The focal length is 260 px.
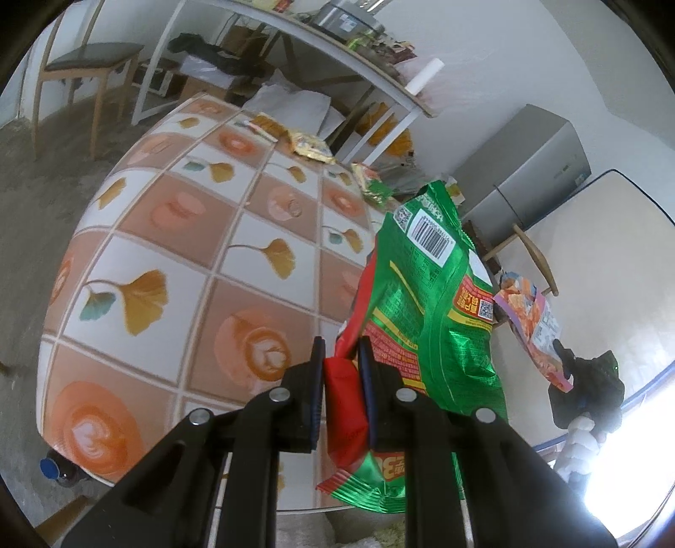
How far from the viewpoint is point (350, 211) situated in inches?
16.28

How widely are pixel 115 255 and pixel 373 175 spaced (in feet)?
1.680

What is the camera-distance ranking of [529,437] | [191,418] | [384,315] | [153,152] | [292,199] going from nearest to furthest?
1. [191,418]
2. [384,315]
3. [153,152]
4. [292,199]
5. [529,437]

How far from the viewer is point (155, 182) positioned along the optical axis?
199 mm

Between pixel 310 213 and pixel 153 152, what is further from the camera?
pixel 310 213

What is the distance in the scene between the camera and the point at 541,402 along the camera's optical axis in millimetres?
980

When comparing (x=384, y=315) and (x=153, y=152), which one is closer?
(x=384, y=315)

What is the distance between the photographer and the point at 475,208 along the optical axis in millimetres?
1675

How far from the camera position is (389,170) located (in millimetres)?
1472

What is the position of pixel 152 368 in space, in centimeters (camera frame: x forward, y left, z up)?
(12.3, 11.4, -5.2)

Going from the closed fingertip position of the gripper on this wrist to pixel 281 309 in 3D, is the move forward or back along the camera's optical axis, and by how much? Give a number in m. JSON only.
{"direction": "forward", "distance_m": 0.089}

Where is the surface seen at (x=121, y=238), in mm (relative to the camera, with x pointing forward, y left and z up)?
(150, 172, 36)

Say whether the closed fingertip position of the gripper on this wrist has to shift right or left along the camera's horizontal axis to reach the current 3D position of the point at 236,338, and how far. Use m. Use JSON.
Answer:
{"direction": "left", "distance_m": 0.074}

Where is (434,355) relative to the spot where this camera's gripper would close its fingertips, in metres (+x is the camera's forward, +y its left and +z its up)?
(0.010, -0.057, -0.007)

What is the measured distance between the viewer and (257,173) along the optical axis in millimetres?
316

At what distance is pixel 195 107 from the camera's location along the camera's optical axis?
1.085 feet

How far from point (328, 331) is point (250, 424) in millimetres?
177

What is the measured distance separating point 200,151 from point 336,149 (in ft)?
4.931

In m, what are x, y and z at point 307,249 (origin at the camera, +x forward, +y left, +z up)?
(0.287, 0.034, 0.039)

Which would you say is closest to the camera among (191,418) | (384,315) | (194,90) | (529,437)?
(191,418)

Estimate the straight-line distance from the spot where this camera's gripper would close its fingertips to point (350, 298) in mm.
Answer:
156

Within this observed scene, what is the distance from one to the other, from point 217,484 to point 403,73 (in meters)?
1.048

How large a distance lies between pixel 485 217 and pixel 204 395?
6.785ft

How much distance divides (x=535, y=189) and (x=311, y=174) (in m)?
1.935

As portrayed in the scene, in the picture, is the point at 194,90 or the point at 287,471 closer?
the point at 287,471

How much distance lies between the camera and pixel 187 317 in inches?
6.25

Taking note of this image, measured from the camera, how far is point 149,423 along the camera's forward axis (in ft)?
0.338
